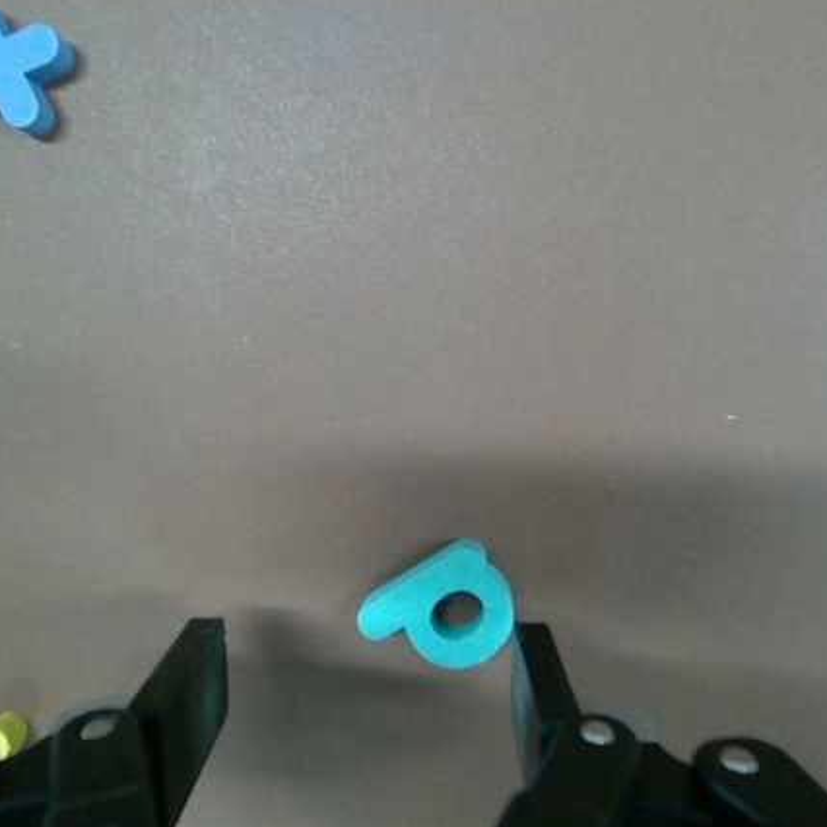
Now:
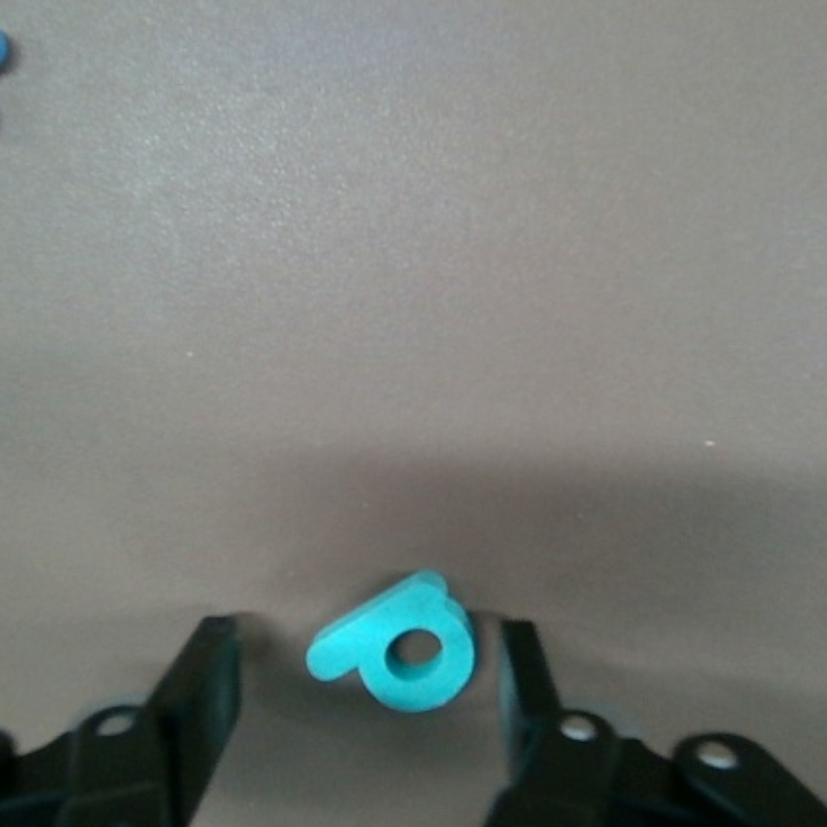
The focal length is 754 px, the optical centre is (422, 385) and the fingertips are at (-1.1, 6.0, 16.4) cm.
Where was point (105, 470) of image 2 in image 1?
[167, 449]
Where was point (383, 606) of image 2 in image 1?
[429, 570]
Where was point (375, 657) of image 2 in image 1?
[421, 618]
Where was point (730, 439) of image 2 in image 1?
[749, 414]
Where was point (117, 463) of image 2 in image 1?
[178, 442]
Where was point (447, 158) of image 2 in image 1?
[483, 154]
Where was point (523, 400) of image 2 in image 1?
[555, 379]
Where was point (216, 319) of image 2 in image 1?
[269, 306]
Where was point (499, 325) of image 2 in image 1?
[533, 308]
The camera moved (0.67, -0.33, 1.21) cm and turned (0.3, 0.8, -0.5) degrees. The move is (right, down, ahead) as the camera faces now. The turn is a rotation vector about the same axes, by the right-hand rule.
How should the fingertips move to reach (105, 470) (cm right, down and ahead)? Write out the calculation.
In image 1: (167, 449)
Lens distortion: small
Corrected for the turn = (167, 449) rotated by (-0.3, -0.8, 0.5) degrees = (155, 451)
Disparity in x = 155 − 105 = 50 px
Pixels from centre = 155 − 422 = -267 px
Depth = (focal length × move right − pixels from centre × move ahead) ÷ disparity = (754 × 0.67 − (-267) × 1.21) ÷ 50 = (505.18 − (-323.07)) ÷ 50 = 828.25 ÷ 50 = 16.6 cm
Right of the camera = (x − centre x) × depth ÷ focal length = (105 − 422) × 16.6 ÷ 754 = -7.0 cm
Down from the camera = (y − centre y) × depth ÷ focal length = (470 − 385) × 16.6 ÷ 754 = 1.9 cm
From the fingertips = (right, down, depth) − fingertips = (-7.0, 1.9, 16.6) − (-1.1, 6.0, 16.4) = (-5.9, -4.1, 0.2) cm
Between the fingers? no
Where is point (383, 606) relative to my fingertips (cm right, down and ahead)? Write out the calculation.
In image 1: (429, 570)
Lens distortion: small
Corrected for the turn = (429, 570) rotated by (-0.3, -0.8, 0.5) degrees = (417, 574)
Disparity in x = 417 − 383 = 34 px
Pixels from centre = 417 − 422 = -5 px
Depth = (focal length × move right − pixels from centre × move ahead) ÷ disparity = (754 × 0.67 − (-5) × 1.21) ÷ 34 = (505.18 − (-6.05)) ÷ 34 = 511.23 ÷ 34 = 15.0 cm
Right of the camera = (x − centre x) × depth ÷ focal length = (383 − 422) × 15.0 ÷ 754 = -0.8 cm
Down from the camera = (y − centre y) × depth ÷ focal length = (606 − 385) × 15.0 ÷ 754 = 4.4 cm
From the fingertips = (right, down, depth) − fingertips = (-0.8, 4.4, 15.0) − (-1.1, 6.0, 16.4) = (0.3, -1.6, -1.4) cm
Between the fingers? maybe
